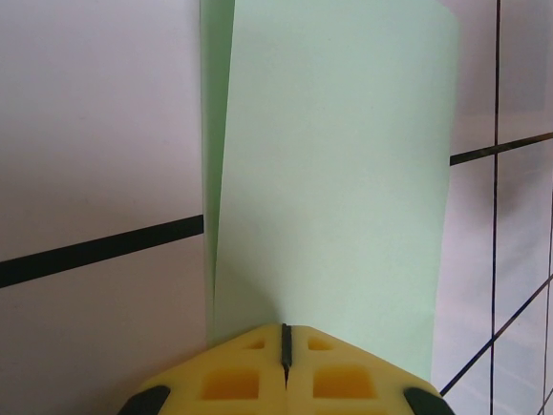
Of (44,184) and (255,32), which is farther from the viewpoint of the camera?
(255,32)

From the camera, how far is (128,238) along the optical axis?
0.229ft

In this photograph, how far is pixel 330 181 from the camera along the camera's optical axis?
10.4cm

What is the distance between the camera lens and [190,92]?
7.5cm

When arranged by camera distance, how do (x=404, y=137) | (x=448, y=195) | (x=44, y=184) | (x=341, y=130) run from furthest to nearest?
(x=448, y=195) > (x=404, y=137) > (x=341, y=130) > (x=44, y=184)

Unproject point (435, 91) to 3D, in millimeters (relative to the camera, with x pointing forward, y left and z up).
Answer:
(136, -58, 42)

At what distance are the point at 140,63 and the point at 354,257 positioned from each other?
3.07 inches

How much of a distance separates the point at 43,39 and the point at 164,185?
3.0 centimetres

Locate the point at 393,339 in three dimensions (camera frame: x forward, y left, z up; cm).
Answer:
(13.2, -4.1, -4.6)

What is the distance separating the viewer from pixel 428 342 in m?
0.149

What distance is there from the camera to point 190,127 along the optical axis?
0.076m

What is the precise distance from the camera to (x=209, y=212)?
0.264 feet

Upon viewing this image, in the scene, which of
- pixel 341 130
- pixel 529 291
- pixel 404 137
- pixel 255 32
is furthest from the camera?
pixel 529 291

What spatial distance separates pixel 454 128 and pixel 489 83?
0.126 ft

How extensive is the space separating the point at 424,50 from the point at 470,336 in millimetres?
132

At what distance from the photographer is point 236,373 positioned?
70 mm

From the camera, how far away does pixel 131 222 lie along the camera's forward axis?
70 millimetres

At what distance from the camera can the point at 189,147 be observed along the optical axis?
0.076 meters

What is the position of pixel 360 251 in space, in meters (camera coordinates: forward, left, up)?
(0.115, -0.026, -0.013)

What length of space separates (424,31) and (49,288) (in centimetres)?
13.2

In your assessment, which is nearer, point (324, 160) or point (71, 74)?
point (71, 74)

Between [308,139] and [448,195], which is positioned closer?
[308,139]

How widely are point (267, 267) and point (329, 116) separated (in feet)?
0.143
